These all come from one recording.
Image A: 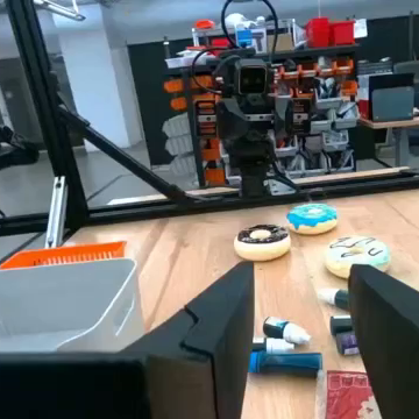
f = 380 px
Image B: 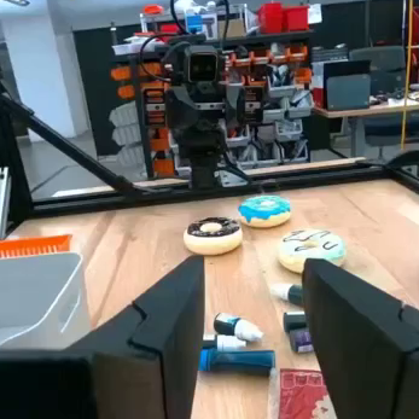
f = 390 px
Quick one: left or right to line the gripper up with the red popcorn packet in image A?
right
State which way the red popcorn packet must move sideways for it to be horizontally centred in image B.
left
